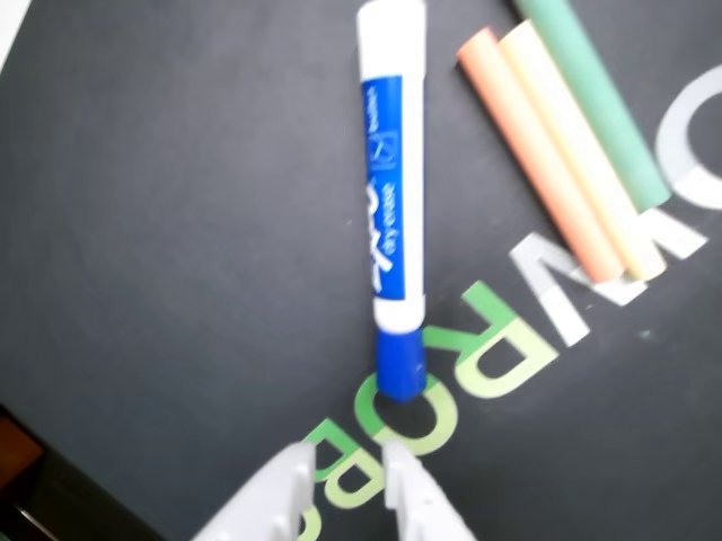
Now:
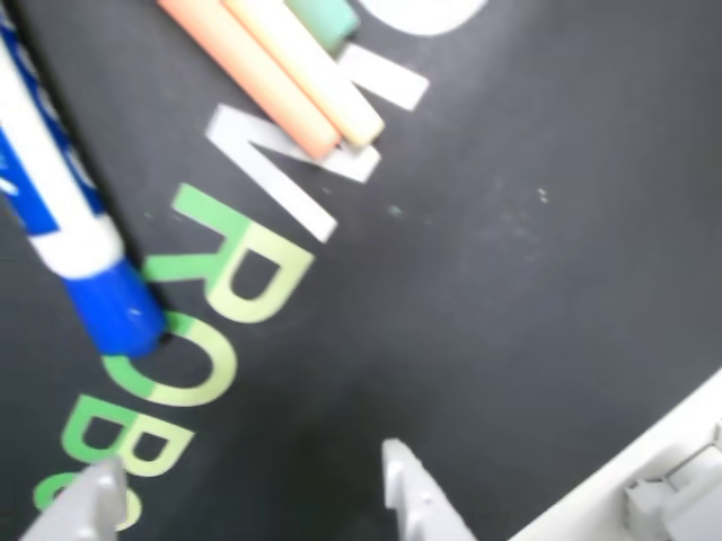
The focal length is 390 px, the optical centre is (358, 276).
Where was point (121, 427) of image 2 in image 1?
[340, 455]
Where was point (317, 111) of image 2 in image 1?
[615, 250]
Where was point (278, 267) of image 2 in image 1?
[523, 358]
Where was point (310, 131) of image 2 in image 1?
[606, 264]
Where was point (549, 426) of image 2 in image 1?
out of view
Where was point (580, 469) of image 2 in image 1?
out of view
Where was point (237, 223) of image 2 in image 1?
[505, 316]
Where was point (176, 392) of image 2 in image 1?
[396, 438]
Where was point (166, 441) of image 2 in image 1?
[367, 479]
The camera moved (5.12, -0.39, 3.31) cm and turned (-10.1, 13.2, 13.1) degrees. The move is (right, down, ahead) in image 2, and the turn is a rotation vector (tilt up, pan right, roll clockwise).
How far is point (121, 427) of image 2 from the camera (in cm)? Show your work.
In image 1: (340, 455)
Lens distortion: small
Corrected for the turn = (340, 455) rotated by (10.1, -13.2, -13.1) degrees = (285, 390)
Shift in x = 285 - 121 = 164 px
Pixels from centre = 285 - 358 = -73 px
Depth = (focal length * move right - pixels from centre * move ahead) / shift = (390 * 5.12 - (-73) * 3.31) / 164 = (1996.8 - (-241.63)) / 164 = 2238.43 / 164 = 13.6 cm
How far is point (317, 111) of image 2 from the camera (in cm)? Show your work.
In image 1: (615, 250)
Lens distortion: small
Corrected for the turn = (615, 250) rotated by (10.1, -13.2, -13.1) degrees = (490, 142)
Shift in x = 490 - 317 = 173 px
Pixels from centre = 490 - 358 = 132 px
Depth = (focal length * move right - pixels from centre * move ahead) / shift = (390 * 5.12 - 132 * 3.31) / 173 = (1996.8 - 436.92) / 173 = 1559.88 / 173 = 9.0 cm
